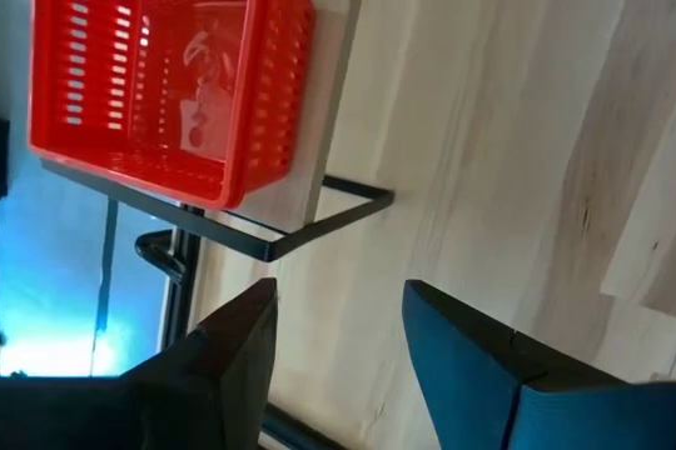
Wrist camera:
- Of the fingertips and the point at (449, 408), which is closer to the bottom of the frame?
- The point at (449, 408).
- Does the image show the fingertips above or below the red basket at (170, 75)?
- Below.
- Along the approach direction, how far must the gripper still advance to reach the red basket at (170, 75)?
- Roughly 16.9 centimeters.
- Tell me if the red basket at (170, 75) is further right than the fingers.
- No.
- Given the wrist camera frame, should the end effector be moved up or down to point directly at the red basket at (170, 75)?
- Up.
